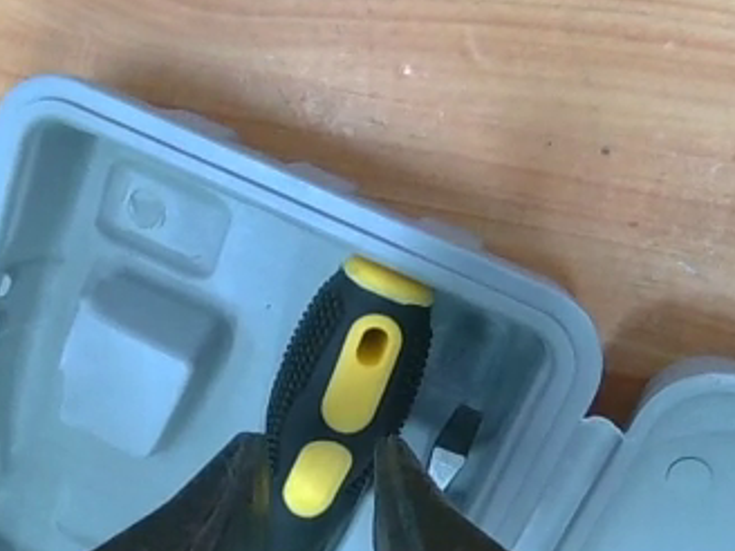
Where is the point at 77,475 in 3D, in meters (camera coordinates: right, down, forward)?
(-0.068, 0.047, 0.199)

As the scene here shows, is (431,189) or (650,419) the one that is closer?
(650,419)

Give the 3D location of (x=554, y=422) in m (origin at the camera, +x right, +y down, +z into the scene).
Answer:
(0.033, 0.026, 0.154)

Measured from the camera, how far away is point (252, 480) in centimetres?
13.0

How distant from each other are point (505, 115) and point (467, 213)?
20mm

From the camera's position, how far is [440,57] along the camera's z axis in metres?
0.166

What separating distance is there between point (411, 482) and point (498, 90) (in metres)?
0.080

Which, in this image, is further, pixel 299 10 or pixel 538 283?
pixel 299 10

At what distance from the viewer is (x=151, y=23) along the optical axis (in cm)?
17.7

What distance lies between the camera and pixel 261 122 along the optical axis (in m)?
0.177

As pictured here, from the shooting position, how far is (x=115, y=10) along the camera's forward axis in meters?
0.177

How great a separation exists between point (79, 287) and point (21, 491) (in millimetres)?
55

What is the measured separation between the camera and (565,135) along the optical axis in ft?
0.540

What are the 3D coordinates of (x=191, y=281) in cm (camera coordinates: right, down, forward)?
(-3.7, 0.1, 18.2)

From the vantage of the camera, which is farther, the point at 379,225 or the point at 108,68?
the point at 108,68

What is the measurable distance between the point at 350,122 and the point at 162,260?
4.9 centimetres

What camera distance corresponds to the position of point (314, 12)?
0.169 meters

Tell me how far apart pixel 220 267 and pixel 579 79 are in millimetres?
79

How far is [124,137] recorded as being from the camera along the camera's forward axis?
0.519 feet

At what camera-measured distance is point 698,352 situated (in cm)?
16.9

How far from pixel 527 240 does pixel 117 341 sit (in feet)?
0.274
